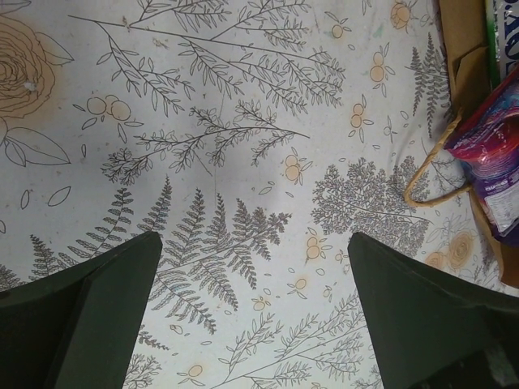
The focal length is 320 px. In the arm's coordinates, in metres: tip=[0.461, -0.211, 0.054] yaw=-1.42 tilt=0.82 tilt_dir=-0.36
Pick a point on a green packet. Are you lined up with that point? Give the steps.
Green packet: pixel (503, 40)
Spot straight below the gripper: (221, 218)
Gap right in the picture ≈ 0.240 m
Gap up in the picture ≈ 0.126 m
Picture right, in the arm's axes = (cos(yaw), sin(yaw)) = (cos(-1.42), sin(-1.42)) = (0.150, -0.989)
Picture up, in the arm's axes = (-sin(yaw), cos(yaw)) = (0.989, 0.150)
Move = gap right × picture right + gap up × picture up = 0.240 × (0.150, -0.989) + 0.126 × (0.989, 0.150) = (0.161, -0.218) m
New position = tip + move = (0.461, -0.211) + (0.161, -0.218) = (0.622, -0.429) m
Distance to move = √(0.161² + (-0.218)²) = 0.271 m
Lined up (within 0.02 m)? 0.271 ≥ 0.02, so no
